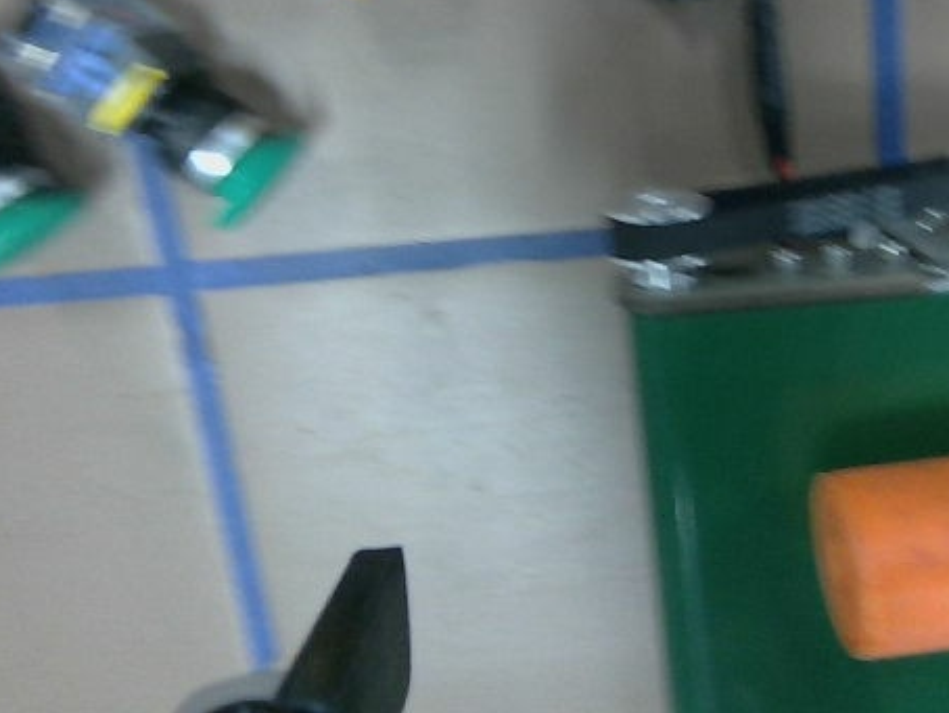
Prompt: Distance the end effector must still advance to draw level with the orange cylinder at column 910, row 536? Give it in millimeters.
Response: 80 millimeters

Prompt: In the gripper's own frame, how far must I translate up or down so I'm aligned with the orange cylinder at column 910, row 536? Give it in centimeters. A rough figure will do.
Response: Down 3 centimeters

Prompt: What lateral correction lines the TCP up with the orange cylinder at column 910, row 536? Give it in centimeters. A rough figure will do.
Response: Right 6 centimeters

